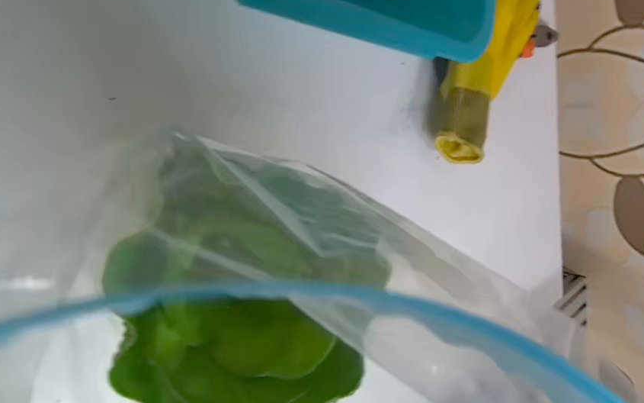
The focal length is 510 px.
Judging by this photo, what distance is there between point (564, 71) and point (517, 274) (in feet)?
0.966

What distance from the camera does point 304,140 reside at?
41.3cm

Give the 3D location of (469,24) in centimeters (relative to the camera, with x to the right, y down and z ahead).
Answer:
(11.3, -12.4, 37.4)

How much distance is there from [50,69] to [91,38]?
0.027 meters

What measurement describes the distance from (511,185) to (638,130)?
0.215 meters

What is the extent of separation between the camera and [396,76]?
46.4 cm

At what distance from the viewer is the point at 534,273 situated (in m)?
0.641

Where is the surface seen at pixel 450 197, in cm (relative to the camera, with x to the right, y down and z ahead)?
(13.7, -0.4, 52.3)

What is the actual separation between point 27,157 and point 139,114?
6.0 centimetres

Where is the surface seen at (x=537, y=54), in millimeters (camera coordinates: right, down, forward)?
(266, -169, 592)

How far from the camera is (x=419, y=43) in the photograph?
1.086 feet

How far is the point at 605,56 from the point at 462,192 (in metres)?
0.313

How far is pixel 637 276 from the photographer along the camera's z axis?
2.192 feet

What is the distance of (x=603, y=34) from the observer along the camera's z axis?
63.2cm

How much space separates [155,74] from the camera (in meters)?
0.349

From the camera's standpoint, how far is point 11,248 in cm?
31.7

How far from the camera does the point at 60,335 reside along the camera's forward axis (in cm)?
33.3
